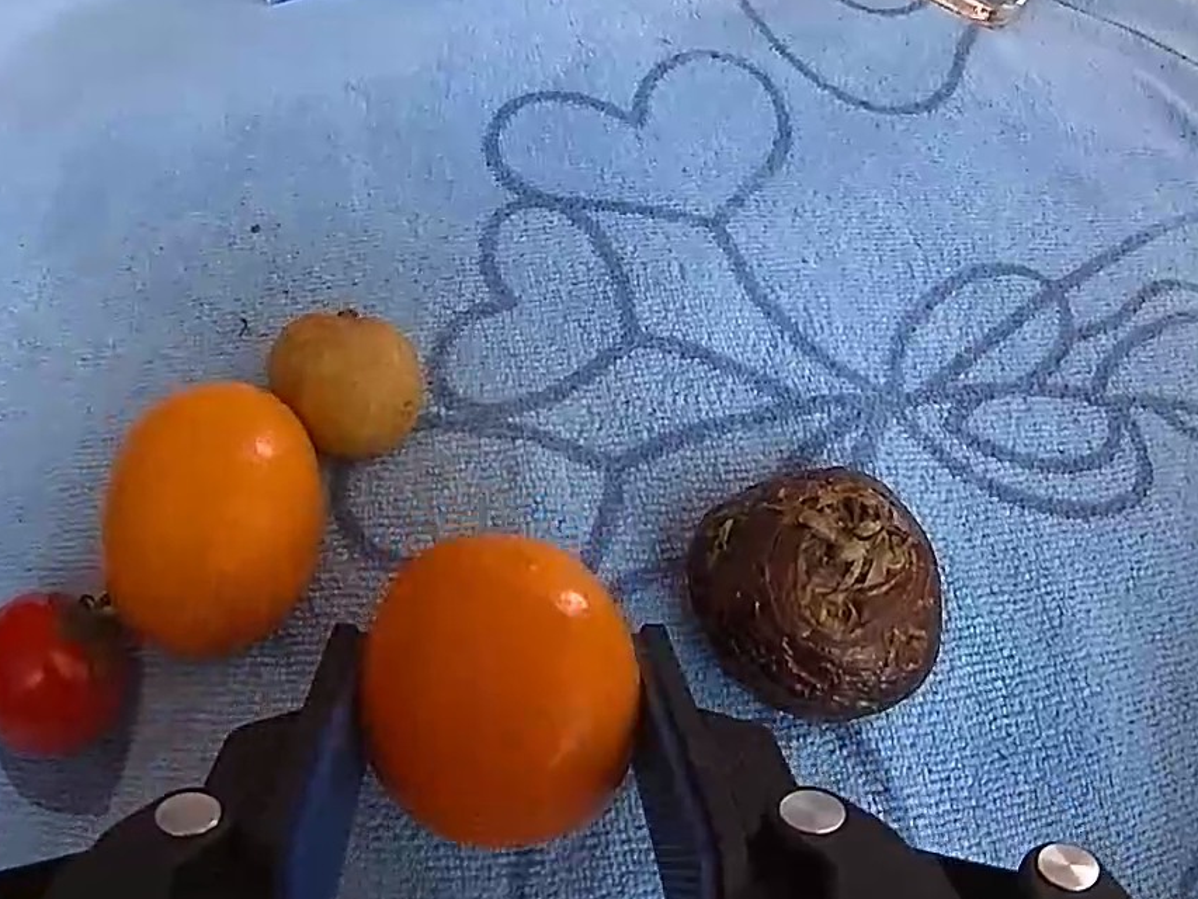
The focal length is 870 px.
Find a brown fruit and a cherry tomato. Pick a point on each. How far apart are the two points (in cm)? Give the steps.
Brown fruit: pixel (349, 374), depth ~ 14.2 cm
Cherry tomato: pixel (52, 659), depth ~ 11.8 cm
Gap across the image ~ 6.3 cm
Depth gap = 14.2 - 11.8 = 2.4 cm
Straight-line distance = sqrt(gap across the image**2 + depth gap**2) = sqrt(6.3**2 + 2.4**2) = 6.7 cm
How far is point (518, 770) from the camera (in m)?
0.097
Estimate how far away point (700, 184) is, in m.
0.183
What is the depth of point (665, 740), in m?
0.090
